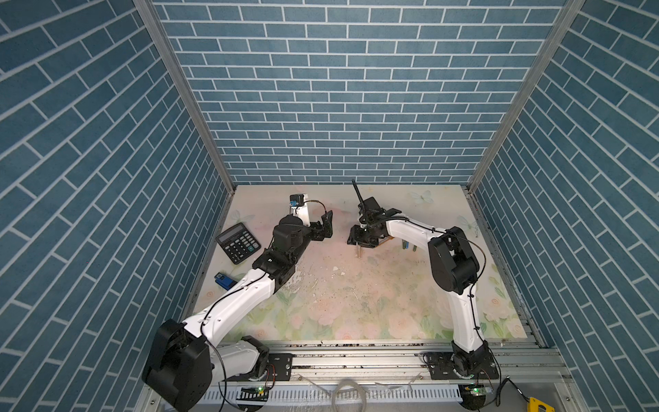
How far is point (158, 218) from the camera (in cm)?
77.0
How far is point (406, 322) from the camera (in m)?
0.839
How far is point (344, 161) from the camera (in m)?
1.152
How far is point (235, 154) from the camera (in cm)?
112.4
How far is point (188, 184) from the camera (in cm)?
93.4
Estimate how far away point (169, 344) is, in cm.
43.5
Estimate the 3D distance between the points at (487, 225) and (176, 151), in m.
1.297
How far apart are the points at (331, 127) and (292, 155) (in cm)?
23.1
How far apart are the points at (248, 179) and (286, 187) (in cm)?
18.8
